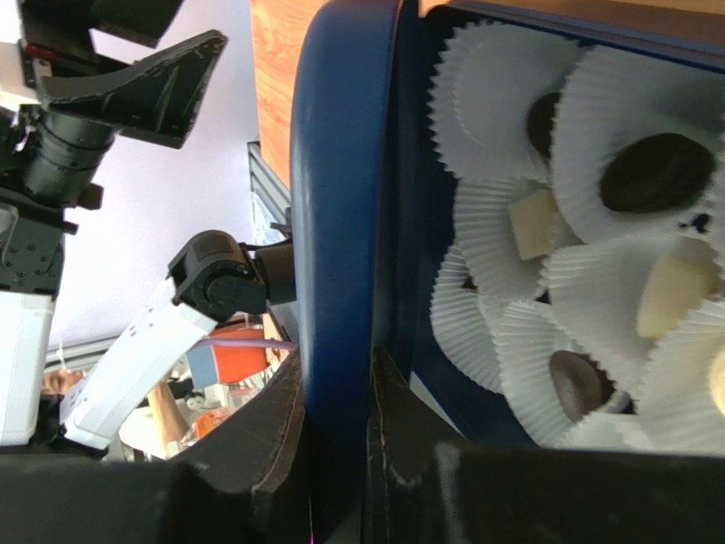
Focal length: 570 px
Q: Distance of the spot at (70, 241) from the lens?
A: 81.2 centimetres
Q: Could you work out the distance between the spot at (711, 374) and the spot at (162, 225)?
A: 80.2 centimetres
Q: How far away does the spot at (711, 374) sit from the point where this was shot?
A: 18.5 centimetres
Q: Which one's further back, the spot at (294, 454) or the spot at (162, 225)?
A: the spot at (162, 225)
